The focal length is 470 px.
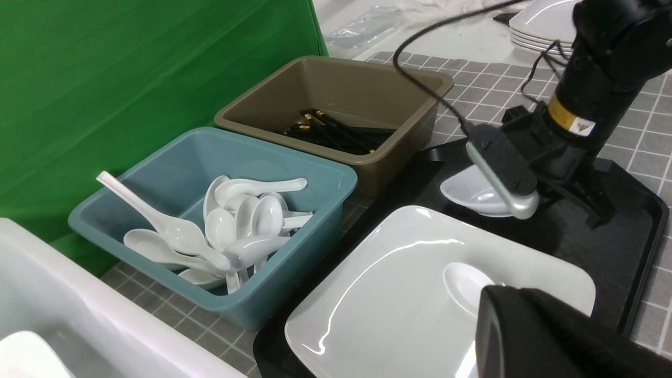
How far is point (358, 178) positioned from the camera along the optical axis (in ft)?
1.975

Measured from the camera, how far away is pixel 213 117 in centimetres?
74.0

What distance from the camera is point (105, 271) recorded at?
0.654 m

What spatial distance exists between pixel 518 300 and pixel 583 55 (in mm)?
335

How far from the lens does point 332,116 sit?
83.4 centimetres

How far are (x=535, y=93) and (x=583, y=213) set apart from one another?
292mm

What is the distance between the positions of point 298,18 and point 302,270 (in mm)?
492

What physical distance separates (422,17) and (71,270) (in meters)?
0.937

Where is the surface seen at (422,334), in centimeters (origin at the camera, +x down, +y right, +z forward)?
(13.8, 8.4, 46.9)

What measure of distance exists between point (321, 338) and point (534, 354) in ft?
1.335

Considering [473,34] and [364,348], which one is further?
[473,34]

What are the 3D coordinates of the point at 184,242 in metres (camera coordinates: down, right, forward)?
(0.061, -0.197, 0.610)

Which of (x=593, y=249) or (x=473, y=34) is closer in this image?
(x=593, y=249)

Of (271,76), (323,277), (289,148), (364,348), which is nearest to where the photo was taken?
(364,348)

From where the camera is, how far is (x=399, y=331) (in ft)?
1.565

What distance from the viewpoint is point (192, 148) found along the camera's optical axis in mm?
696

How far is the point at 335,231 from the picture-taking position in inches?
21.99

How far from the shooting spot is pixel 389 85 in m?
0.748

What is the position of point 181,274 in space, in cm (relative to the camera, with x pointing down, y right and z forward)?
(9.3, -18.2, 55.6)

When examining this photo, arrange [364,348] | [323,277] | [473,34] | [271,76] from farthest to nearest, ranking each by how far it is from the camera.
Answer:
1. [473,34]
2. [271,76]
3. [323,277]
4. [364,348]

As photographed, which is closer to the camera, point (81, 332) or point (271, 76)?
point (81, 332)

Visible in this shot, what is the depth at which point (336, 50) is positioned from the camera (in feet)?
3.346

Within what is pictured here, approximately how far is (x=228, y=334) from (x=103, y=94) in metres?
0.336
